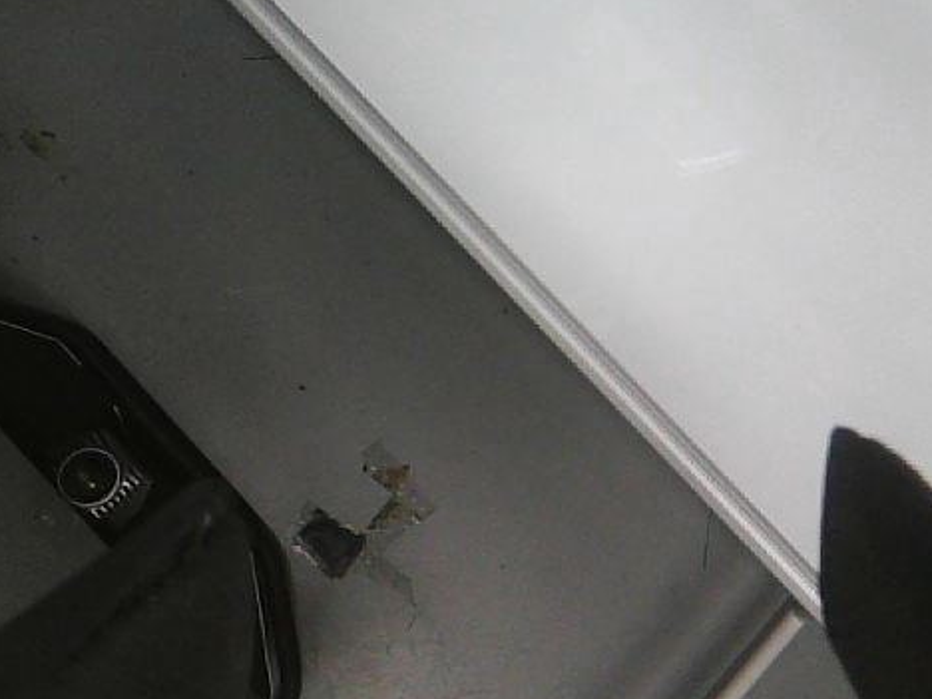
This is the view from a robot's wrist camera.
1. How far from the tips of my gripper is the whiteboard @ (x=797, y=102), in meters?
0.234 metres.
